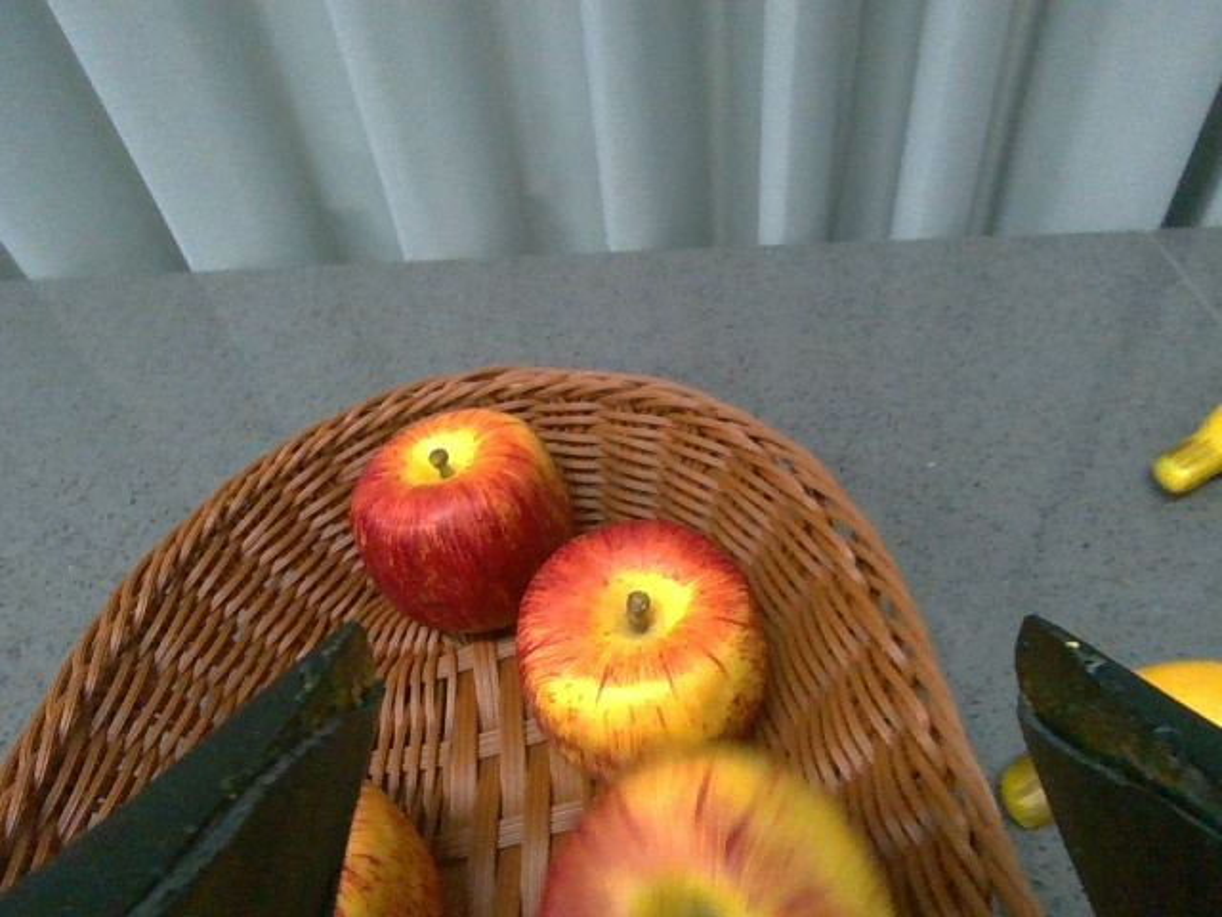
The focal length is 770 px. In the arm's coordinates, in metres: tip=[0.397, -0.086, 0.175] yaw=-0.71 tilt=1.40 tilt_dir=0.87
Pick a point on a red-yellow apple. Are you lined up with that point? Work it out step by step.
Red-yellow apple: at (707, 831)
Going straight down, the gripper lands at: (682, 845)
Error right in the image: about 0.004 m
Error up in the image: about 0.003 m
Image right, in the arm's axes = (cos(yaw), sin(yaw)) = (cos(-0.71), sin(-0.71)) = (0.758, -0.652)
Image up, in the arm's axes = (-sin(yaw), cos(yaw)) = (0.652, 0.758)
Move = error right * image right + error up * image up = 0.004 * (0.758, -0.652) + 0.003 * (0.652, 0.758) = (0.005, 0.000) m
Target = tip + move = (0.397, -0.086) + (0.005, 0.000) = (0.402, -0.086) m
Distance to move = sqrt(0.005^2 + 0.000^2) = 0.005 m
Lined up (within 0.02 m)? 0.005 < 0.02, so yes
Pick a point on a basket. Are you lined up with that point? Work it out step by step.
Basket: at (256, 577)
Going straight down, the gripper lands at: (682, 845)
Error right in the image: about -0.141 m
Error up in the image: about 0.116 m
Image right, in the arm's axes = (cos(yaw), sin(yaw)) = (cos(-0.71), sin(-0.71)) = (0.758, -0.652)
Image up, in the arm's axes = (-sin(yaw), cos(yaw)) = (0.652, 0.758)
Move = error right * image right + error up * image up = -0.141 * (0.758, -0.652) + 0.116 * (0.652, 0.758) = (-0.031, 0.180) m
Target = tip + move = (0.397, -0.086) + (-0.031, 0.180) = (0.366, 0.094) m
Distance to move = sqrt((-0.031)^2 + 0.180^2) = 0.183 m
Lined up (within 0.02 m)? 0.183 >= 0.02, so no
